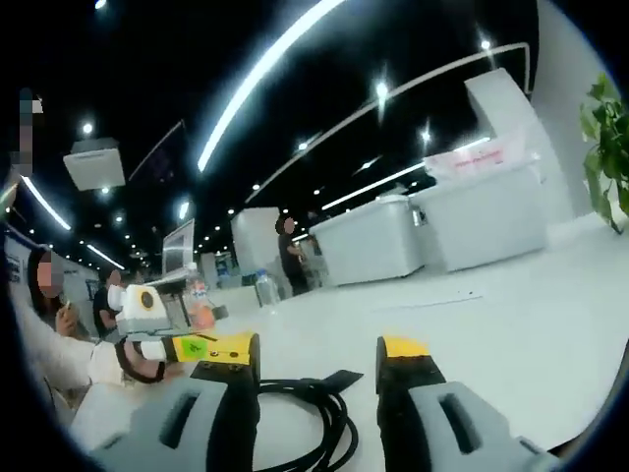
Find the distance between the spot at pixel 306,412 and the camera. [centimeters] 13.3 cm
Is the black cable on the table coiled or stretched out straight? Coiled in loops
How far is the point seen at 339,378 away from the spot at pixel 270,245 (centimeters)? 506.9 cm
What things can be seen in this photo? There is a gripper, a black cable, a white table, plastic bottles, large pale bins, a leafy plant, some people and ceiling lights.
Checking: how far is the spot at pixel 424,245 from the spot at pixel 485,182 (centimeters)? 42.2 cm
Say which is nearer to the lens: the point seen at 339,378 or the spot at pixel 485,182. the point seen at 339,378
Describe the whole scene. A gripper with yellow-tipped jaws is held over a white table with a black cable on it. Bottles, large pale bins and a green plant are around the table, and a hand holds a white and yellow device on the left. Several people are in the room behind, under a dark ceiling with bright lights.
